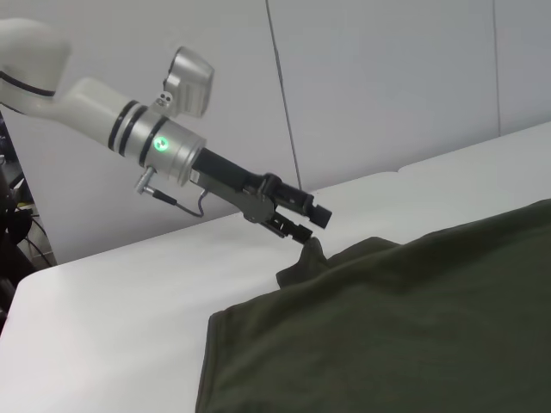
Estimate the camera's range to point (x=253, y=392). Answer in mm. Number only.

404

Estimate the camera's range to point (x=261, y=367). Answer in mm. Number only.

435

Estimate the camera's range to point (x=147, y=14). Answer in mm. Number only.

739

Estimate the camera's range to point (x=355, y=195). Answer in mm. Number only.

812

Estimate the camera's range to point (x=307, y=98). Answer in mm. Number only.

849

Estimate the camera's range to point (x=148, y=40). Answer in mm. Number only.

752

